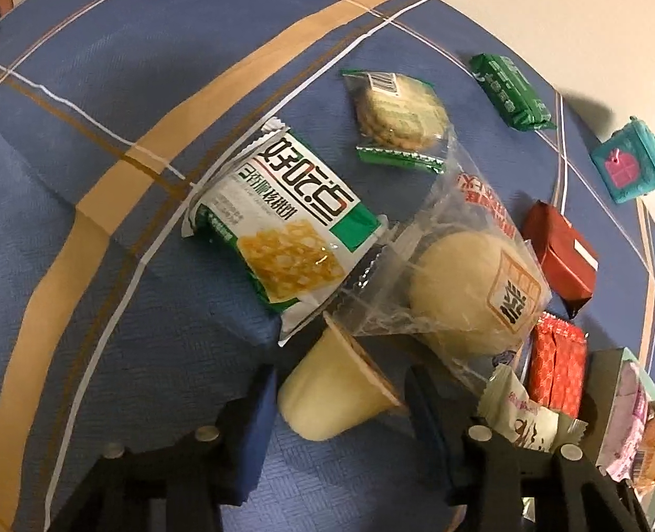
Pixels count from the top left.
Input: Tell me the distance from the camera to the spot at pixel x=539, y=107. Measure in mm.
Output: 204 millimetres
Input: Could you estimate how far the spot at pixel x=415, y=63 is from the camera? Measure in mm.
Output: 206 millimetres
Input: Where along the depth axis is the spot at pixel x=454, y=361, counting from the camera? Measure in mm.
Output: 141 millimetres
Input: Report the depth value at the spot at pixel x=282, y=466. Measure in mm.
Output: 114 millimetres
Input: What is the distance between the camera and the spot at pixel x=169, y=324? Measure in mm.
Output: 118 millimetres
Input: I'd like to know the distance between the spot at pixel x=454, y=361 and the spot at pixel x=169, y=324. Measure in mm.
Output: 129 millimetres
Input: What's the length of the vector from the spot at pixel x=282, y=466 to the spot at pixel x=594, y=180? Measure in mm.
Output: 385 millimetres
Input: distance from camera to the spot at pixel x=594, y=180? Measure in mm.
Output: 253 millimetres
